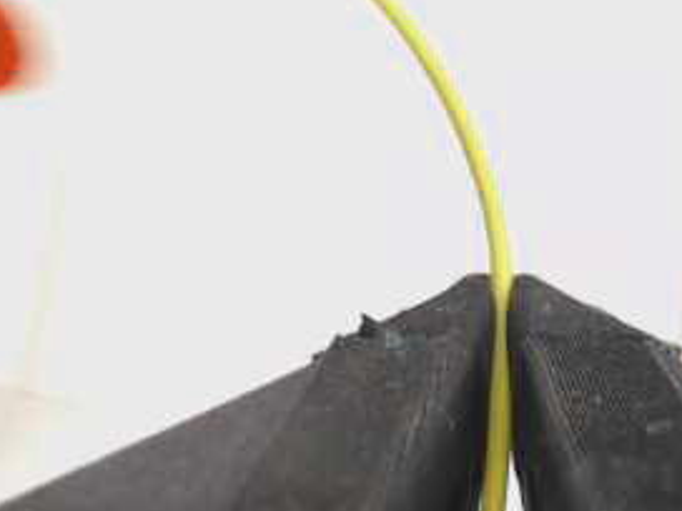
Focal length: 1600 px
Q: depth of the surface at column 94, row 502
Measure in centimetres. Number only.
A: 8.4
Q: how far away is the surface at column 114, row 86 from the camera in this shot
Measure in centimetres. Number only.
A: 23.3
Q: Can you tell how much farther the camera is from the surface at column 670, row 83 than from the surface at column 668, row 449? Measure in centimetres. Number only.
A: 16.2
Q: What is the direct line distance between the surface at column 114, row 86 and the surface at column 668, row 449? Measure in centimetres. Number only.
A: 15.2
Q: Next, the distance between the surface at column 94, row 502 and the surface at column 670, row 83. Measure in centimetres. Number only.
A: 19.0
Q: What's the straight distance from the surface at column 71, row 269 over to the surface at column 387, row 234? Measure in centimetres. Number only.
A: 5.0
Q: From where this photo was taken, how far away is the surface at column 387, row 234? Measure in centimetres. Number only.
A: 25.3
